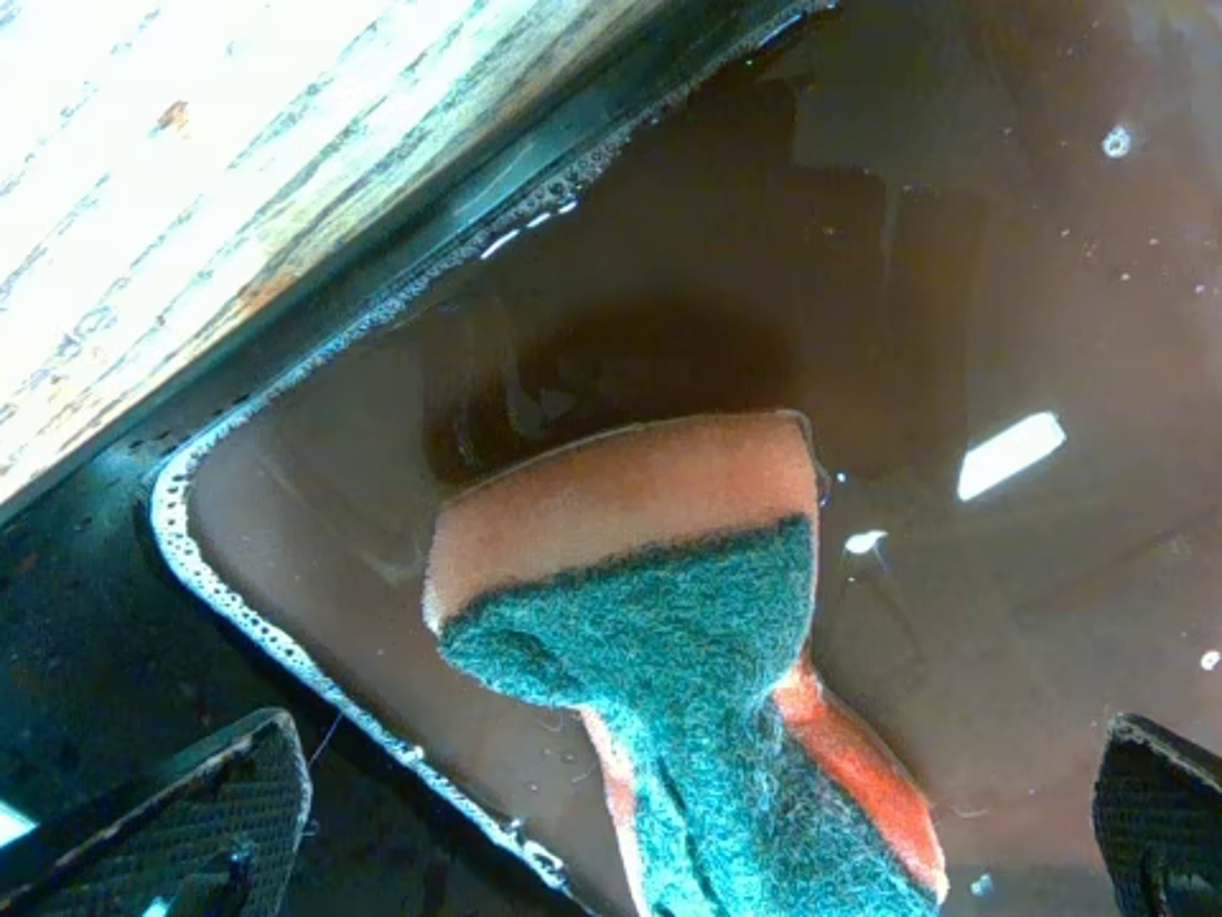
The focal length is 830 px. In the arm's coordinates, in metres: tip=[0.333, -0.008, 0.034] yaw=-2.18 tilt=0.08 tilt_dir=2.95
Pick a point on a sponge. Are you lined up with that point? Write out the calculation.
Sponge: at (619, 582)
Going straight down, the gripper lands at: (691, 675)
Offset right in the image ≈ -0.009 m
Offset up in the image ≈ 0.015 m
Image right, in the arm's axes = (cos(yaw), sin(yaw)) = (cos(-2.18), sin(-2.18)) = (-0.572, -0.820)
Image up, in the arm's axes = (-sin(yaw), cos(yaw)) = (0.820, -0.572)
Move = offset right × image right + offset up × image up = -0.009 × (-0.572, -0.820) + 0.015 × (0.820, -0.572) = (0.017, -0.001) m
Target = tip + move = (0.333, -0.008) + (0.017, -0.001) = (0.350, -0.009) m
Distance to move = √(0.017² + (-0.001)²) = 0.017 m
Lined up (within 0.02 m)? 0.017 < 0.02, so yes
